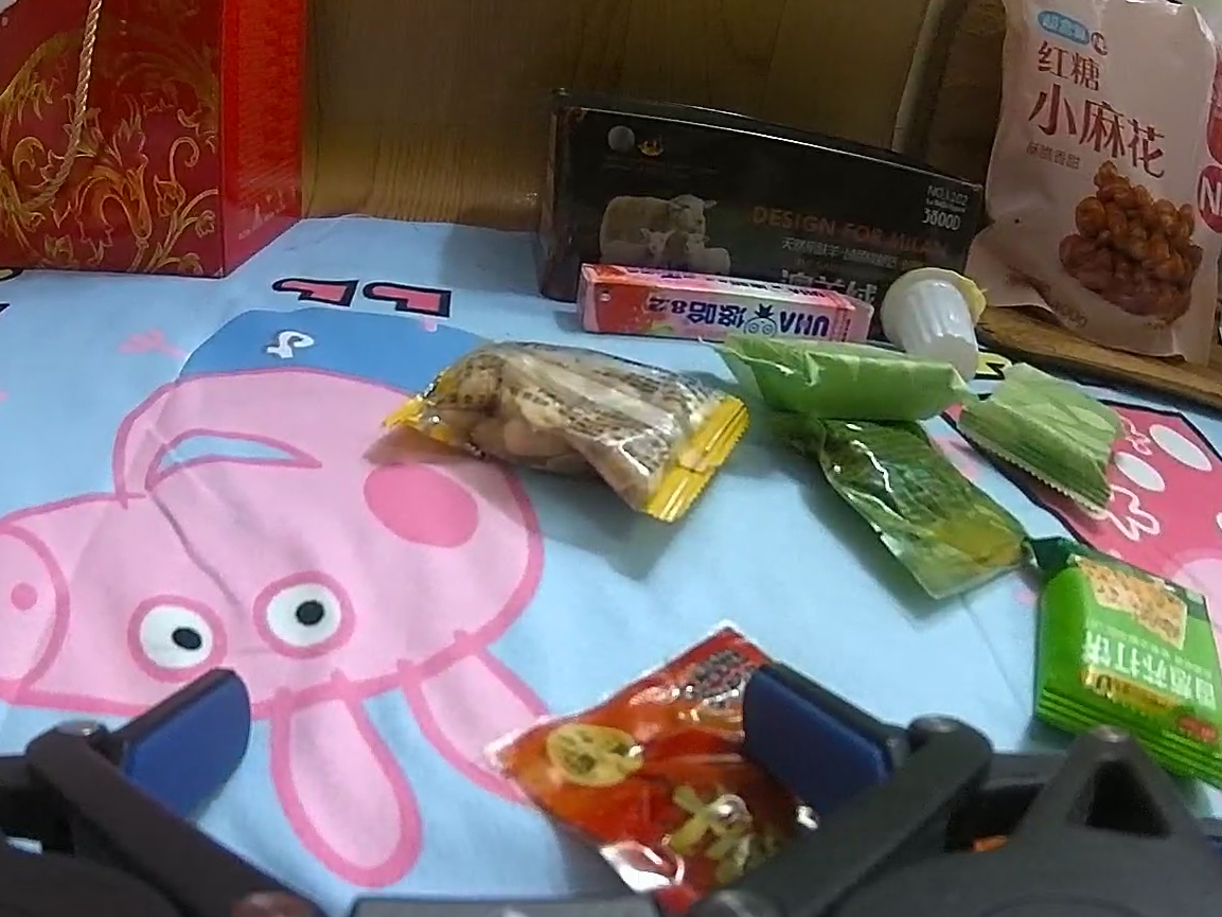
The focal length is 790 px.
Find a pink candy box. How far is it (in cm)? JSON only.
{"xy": [721, 307], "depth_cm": 30.2}
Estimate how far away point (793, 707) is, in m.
0.121
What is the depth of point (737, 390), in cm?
27.4
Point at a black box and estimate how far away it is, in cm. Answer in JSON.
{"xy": [753, 201], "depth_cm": 30.5}
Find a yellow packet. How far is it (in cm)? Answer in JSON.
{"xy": [572, 424], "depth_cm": 20.3}
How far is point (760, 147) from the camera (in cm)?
29.2
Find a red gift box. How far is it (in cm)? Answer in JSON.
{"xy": [106, 74], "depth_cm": 28.0}
